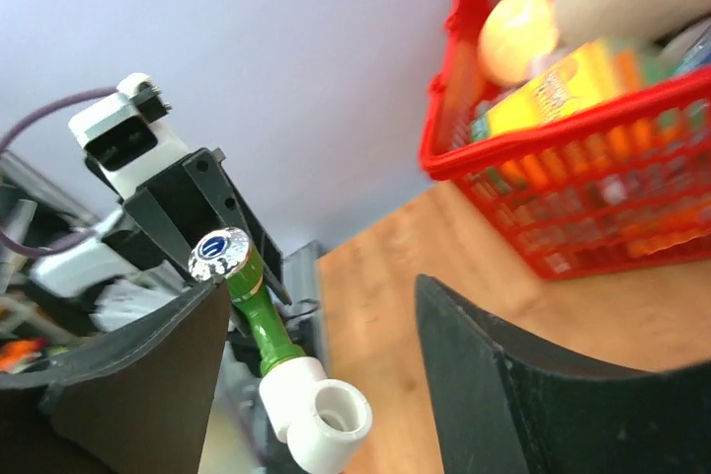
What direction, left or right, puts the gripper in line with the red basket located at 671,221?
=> right
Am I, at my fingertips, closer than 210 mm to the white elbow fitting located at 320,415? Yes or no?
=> yes
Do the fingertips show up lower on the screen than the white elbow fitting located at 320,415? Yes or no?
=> no
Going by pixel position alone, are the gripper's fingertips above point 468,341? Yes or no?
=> yes
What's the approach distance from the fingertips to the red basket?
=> 167 mm
